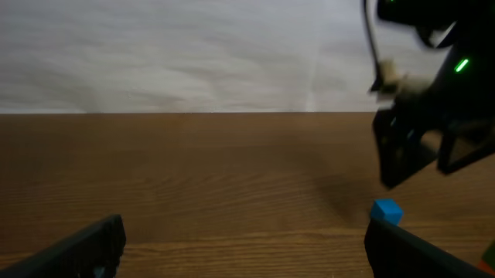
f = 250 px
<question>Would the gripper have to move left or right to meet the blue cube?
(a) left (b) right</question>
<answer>b</answer>
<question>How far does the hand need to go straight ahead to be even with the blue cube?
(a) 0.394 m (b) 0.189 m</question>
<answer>b</answer>
